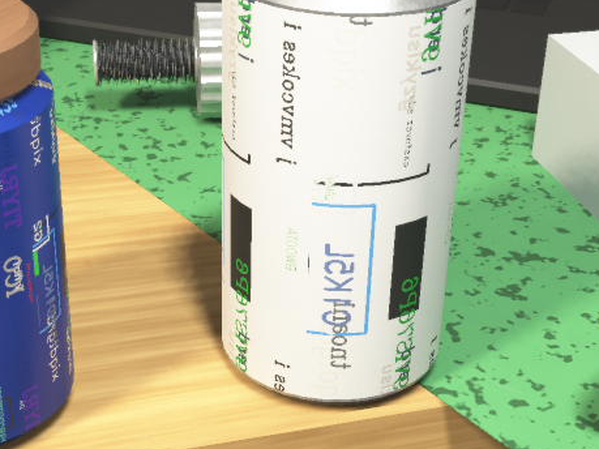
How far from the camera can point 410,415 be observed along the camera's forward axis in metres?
0.357

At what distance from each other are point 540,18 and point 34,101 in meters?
0.371

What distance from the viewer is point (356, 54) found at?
299mm

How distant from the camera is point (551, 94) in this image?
0.483 metres

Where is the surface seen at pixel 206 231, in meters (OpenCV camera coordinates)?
(-0.033, 0.003, 0.441)

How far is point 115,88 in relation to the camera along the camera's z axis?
1.819ft

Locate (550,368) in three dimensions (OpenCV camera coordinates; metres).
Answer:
(0.075, 0.043, 0.374)

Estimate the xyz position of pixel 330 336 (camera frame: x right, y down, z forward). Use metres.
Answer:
(0.009, 0.030, 0.338)

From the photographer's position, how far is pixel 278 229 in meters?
0.327

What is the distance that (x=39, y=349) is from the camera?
1.062ft

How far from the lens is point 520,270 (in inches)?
16.71

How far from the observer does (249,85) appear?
31.5 cm

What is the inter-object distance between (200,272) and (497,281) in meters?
0.100

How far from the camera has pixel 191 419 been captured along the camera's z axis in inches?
13.65
